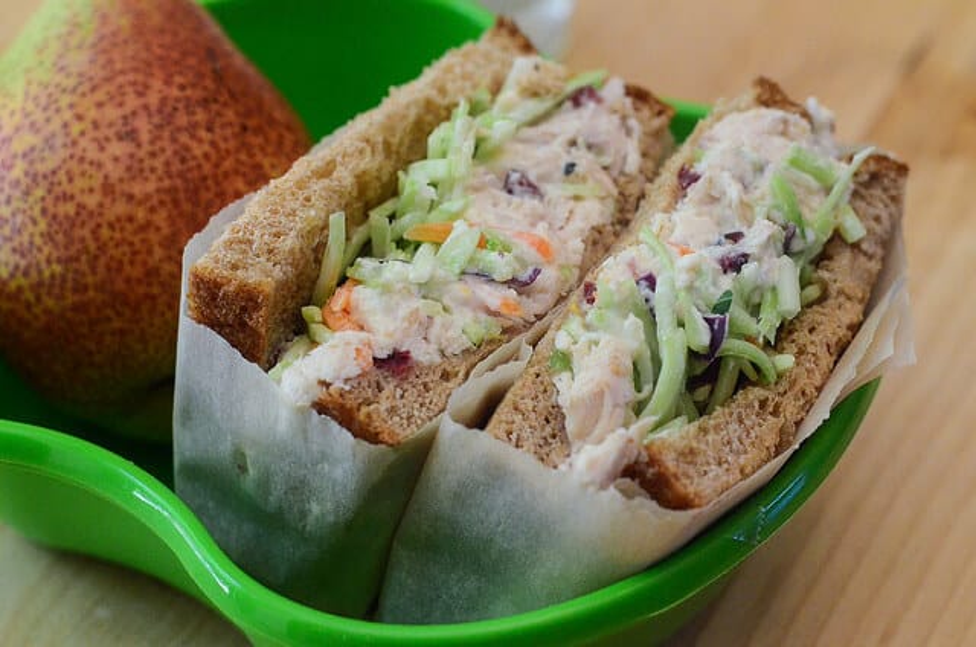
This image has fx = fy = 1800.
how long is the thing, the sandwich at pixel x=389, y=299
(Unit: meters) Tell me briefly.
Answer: I make the sandwich at pixel x=389, y=299 about 0.116 metres.
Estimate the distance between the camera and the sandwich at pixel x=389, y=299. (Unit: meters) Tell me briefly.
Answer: Estimated at 0.351 metres.
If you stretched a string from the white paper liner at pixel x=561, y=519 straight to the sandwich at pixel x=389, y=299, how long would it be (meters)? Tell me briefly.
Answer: Around 0.058 metres.
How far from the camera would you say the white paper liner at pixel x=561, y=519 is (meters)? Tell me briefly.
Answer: 0.325 metres or so.
